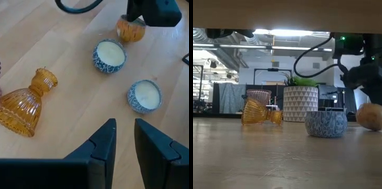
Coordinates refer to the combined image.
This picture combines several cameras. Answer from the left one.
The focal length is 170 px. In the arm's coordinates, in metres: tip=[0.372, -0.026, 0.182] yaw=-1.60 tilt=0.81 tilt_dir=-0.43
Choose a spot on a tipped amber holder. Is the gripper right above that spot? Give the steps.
Tipped amber holder: pixel (20, 105)
Going straight down, the gripper lands at: (72, 148)
Error right in the image ≈ -0.078 m
Error up in the image ≈ 0.046 m
Image right, in the arm's axes = (cos(yaw), sin(yaw)) = (cos(-1.60), sin(-1.60)) = (-0.029, -1.000)
Image up, in the arm's axes = (-sin(yaw), cos(yaw)) = (1.000, -0.029)
Move = error right × image right + error up × image up = -0.078 × (-0.029, -1.000) + 0.046 × (1.000, -0.029) = (0.048, 0.077) m
Goal = tip + move = (0.372, -0.026) + (0.048, 0.077) = (0.420, 0.051) m
Length of the move = √(0.048² + 0.077²) = 0.091 m
Lined up (within 0.02 m)? 0.091 ≥ 0.02, so no
